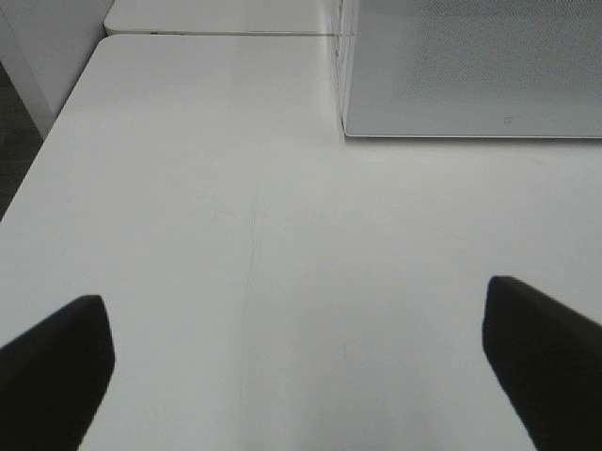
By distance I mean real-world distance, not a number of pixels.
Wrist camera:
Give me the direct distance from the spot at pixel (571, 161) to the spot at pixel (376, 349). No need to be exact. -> 13 in.
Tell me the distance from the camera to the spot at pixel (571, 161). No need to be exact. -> 21 in.
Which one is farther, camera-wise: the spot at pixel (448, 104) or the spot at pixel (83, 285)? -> The spot at pixel (448, 104).
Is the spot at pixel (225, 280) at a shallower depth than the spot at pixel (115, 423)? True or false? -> False.
